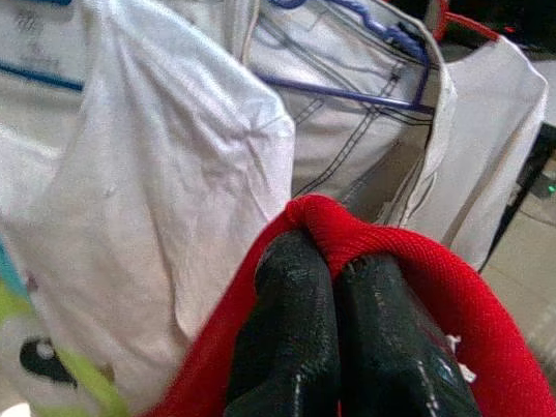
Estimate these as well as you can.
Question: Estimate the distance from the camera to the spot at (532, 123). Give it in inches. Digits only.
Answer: 19

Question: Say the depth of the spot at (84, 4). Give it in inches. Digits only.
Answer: 10

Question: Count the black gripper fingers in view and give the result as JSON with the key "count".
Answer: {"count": 2}

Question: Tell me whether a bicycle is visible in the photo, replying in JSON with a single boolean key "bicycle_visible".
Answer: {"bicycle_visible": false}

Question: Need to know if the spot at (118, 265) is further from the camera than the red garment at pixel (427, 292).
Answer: Yep.

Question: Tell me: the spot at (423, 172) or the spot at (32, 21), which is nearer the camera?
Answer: spot at (32, 21)

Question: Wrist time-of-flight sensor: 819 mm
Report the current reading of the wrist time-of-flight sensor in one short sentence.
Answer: The wrist time-of-flight sensor reads 819 mm.

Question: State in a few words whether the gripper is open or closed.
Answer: Closed, or nearly so

